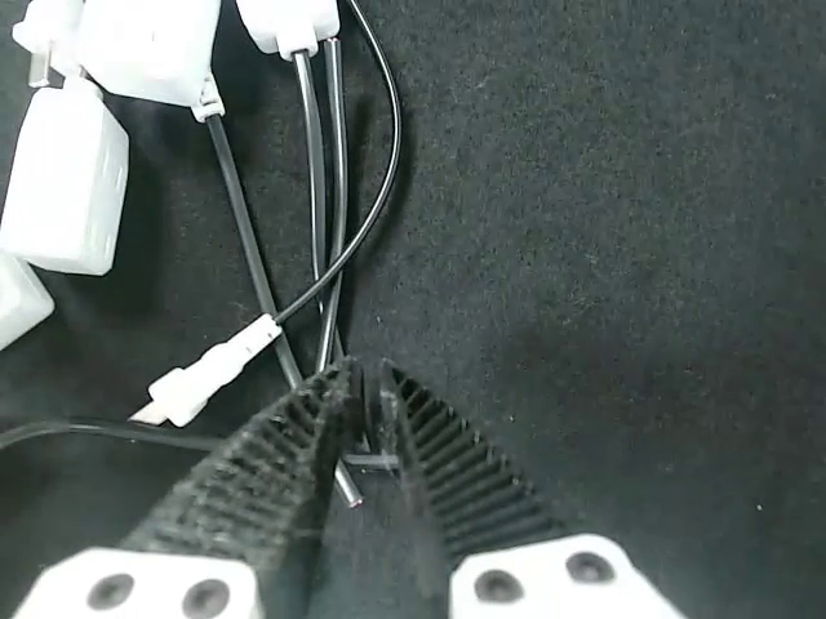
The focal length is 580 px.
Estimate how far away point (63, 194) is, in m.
0.161
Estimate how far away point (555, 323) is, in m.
0.180
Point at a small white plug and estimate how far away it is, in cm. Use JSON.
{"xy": [208, 374], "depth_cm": 16.8}
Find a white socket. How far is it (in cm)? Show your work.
Position in the image: (291, 19)
Endpoints: (248, 30), (338, 30)
Apparent size = 338 − 248 = 90 px
Physical size ≈ 2.6 cm
Depth = focal length × physical size / apparent size = 580 × 2.6 / 90 = 16.8 cm
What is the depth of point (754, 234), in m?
0.179
